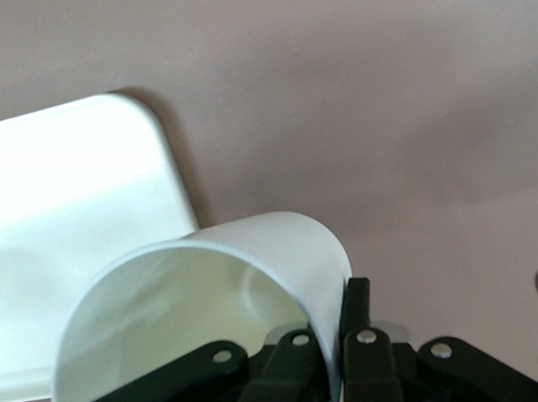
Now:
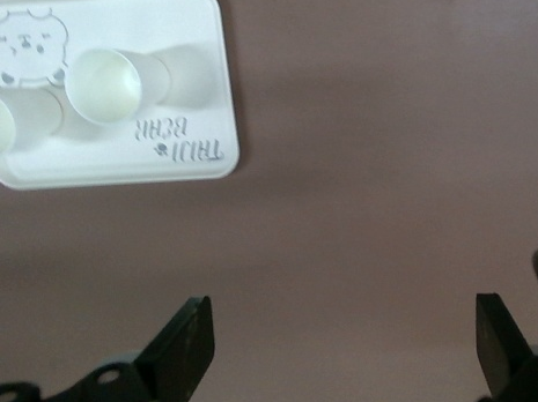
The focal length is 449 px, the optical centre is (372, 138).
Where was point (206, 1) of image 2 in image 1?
[134, 118]
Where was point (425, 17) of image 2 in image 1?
[501, 85]
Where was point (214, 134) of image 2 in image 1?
hidden
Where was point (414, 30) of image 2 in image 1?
[486, 110]
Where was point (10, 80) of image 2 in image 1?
out of view
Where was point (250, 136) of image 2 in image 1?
hidden
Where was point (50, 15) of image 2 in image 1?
out of view
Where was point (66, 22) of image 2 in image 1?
out of view
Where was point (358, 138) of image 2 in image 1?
[415, 291]
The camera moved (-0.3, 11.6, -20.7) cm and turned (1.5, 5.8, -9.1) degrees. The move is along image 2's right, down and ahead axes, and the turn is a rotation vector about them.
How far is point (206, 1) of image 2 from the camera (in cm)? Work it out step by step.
Same point in image 1: (134, 118)
Lens distortion: small
With the camera's turn undone = (134, 118) rotated by (-1.5, -5.8, 9.1) degrees = (79, 86)
Disparity in x = 79 - 206 = -127 px
Pixels from centre = 79 - 372 = -293 px
Depth = (focal length · move right - pixels from centre · move ahead) / disparity = (449 · (-0.3) - (-293) · (-20.7)) / (-127) = (-134.7 - 6065.1) / (-127) = -6199.8 / (-127) = 48.8 cm
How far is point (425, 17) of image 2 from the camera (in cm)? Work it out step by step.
Same point in image 1: (501, 85)
Lens distortion: small
With the camera's turn undone = (501, 85) rotated by (-1.5, -5.8, 9.1) degrees = (459, 115)
Disparity in y = 115 - 17 = 98 px
Pixels from centre = 115 - 138 = -23 px
Depth = (focal length · move down - pixels from centre · move ahead) / disparity = (449 · 11.6 - (-23) · (-20.7)) / 98 = (5208.4 - 476.1) / 98 = 4732.3 / 98 = 48.3 cm
